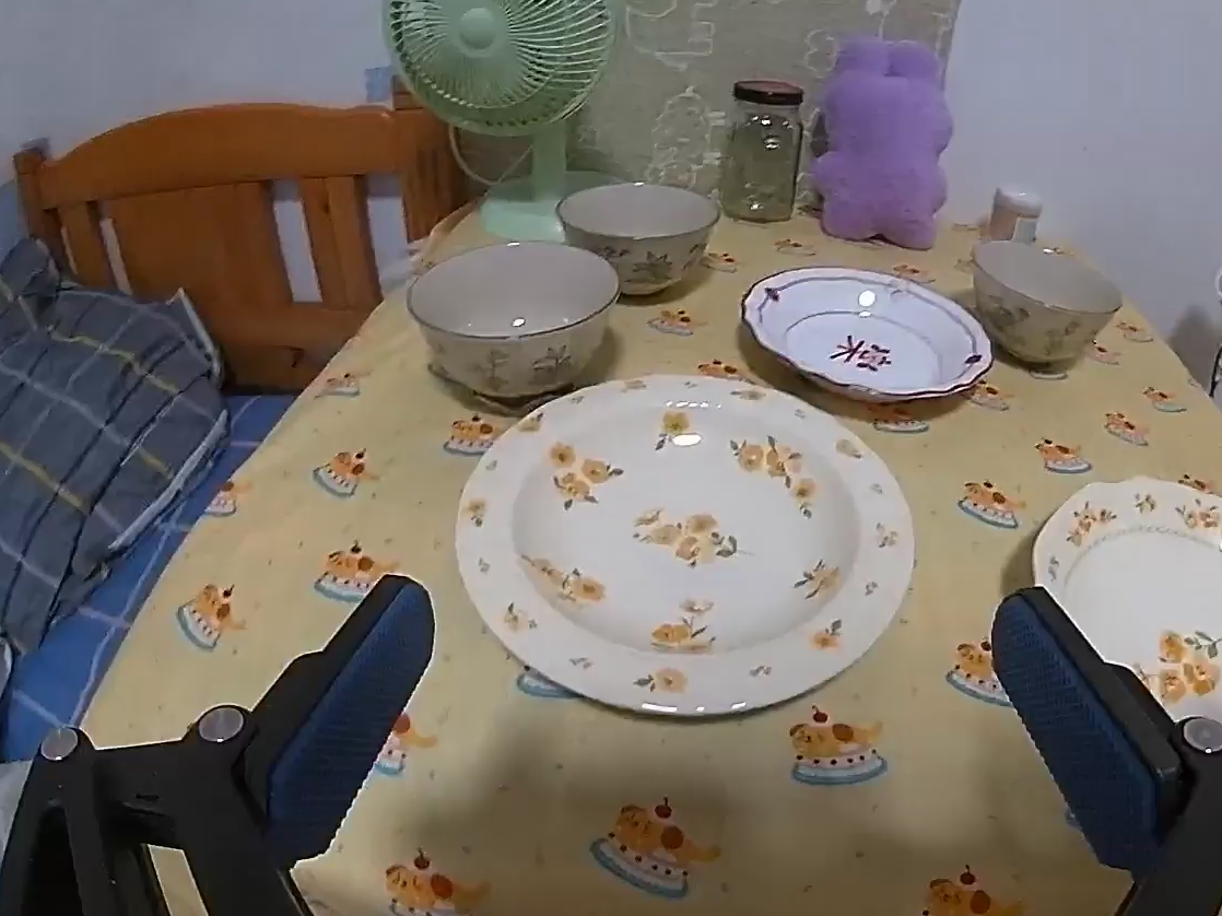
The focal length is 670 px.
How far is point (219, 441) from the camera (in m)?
0.74
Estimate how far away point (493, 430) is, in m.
0.38
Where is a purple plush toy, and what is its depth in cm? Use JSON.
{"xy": [888, 121], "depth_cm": 61.3}
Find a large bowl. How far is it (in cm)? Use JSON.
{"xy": [1033, 309], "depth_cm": 43.2}
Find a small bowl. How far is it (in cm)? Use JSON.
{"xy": [621, 215], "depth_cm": 54.7}
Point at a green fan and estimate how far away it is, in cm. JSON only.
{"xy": [498, 23], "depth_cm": 45.6}
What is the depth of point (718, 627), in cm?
27.2
